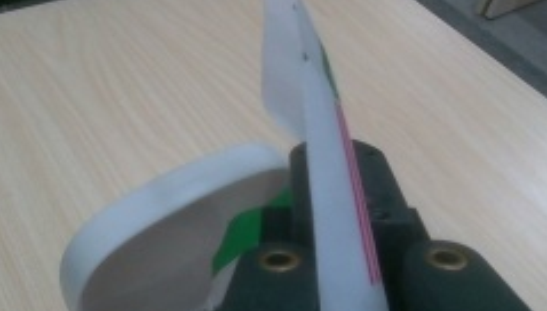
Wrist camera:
(1) I need the depth offset of point x=191, y=106 relative to point x=12, y=216, please. Use cm.
Solution: ~7.8 centimeters.
(2) Point x=111, y=8 is how far from the camera, in cm?
Solution: ~45.6 centimeters.
(3) Find the depth of point x=154, y=227. Use cm.
Solution: ~11.9 centimeters.
(4) I'd like to know which is nearer the camera: point x=328, y=30 or point x=12, y=120.
Solution: Point x=12, y=120.
